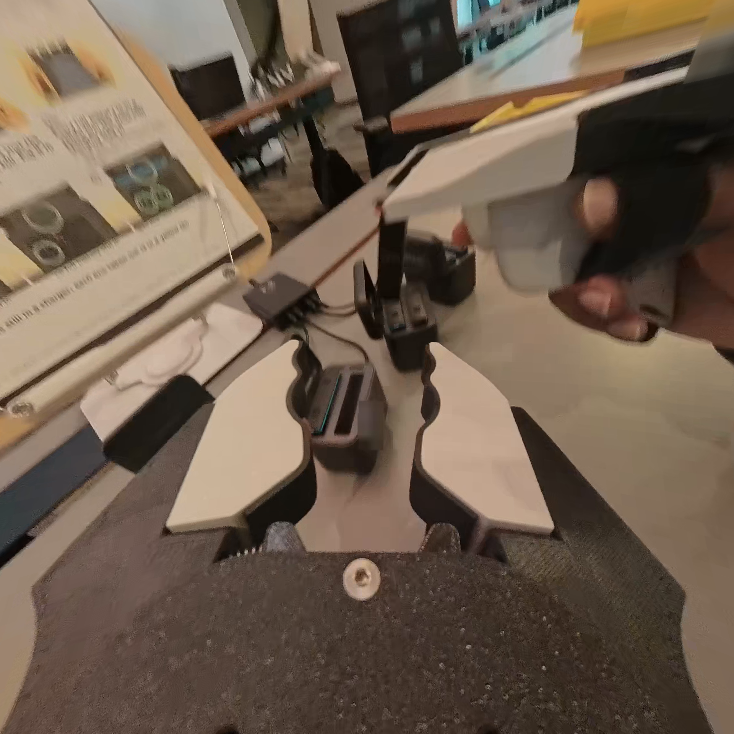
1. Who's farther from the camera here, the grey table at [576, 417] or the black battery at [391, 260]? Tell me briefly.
Looks like the grey table.
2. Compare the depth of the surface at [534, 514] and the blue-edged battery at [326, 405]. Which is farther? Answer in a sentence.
The blue-edged battery at [326, 405] is further.
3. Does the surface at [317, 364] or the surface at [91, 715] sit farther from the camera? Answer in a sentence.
That's the surface at [317, 364].
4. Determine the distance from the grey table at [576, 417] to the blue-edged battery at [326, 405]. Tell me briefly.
18.5 cm or so.
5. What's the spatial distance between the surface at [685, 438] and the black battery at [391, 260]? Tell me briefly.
Somewhere around 22.8 cm.
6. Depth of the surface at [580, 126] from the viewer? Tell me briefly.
Looks like 8.0 cm.
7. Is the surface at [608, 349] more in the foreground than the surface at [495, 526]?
no
